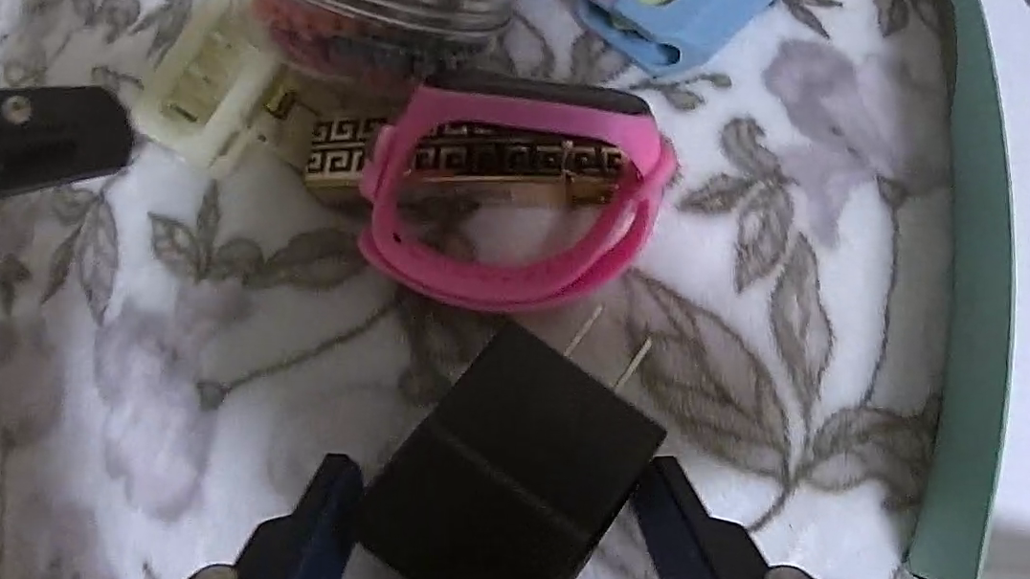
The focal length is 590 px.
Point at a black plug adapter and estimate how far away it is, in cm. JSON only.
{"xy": [509, 499], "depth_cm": 10.1}
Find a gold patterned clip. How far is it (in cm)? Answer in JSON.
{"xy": [342, 149], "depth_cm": 13.8}
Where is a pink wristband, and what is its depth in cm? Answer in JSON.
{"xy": [519, 211], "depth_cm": 14.2}
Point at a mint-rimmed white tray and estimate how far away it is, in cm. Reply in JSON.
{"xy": [966, 173], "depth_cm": 11.4}
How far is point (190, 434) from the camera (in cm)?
14.3
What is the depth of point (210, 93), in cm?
14.1
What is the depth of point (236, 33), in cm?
14.4
